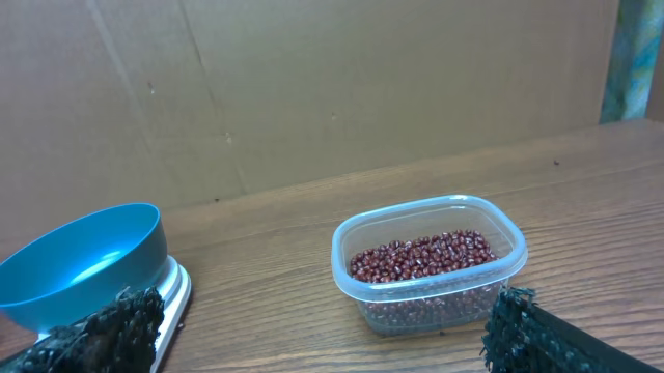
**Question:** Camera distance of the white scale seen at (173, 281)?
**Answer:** 14.8 inches

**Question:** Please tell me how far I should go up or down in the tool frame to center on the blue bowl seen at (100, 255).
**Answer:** down 7.3 inches

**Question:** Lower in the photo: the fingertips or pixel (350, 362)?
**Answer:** pixel (350, 362)

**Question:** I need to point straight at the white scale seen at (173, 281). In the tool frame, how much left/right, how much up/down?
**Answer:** left 6.9 inches, down 7.2 inches

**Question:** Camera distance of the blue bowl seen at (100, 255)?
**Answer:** 16.6 inches

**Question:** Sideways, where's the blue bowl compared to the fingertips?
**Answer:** left 11.4 inches

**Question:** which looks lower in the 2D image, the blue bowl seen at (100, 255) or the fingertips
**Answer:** the fingertips

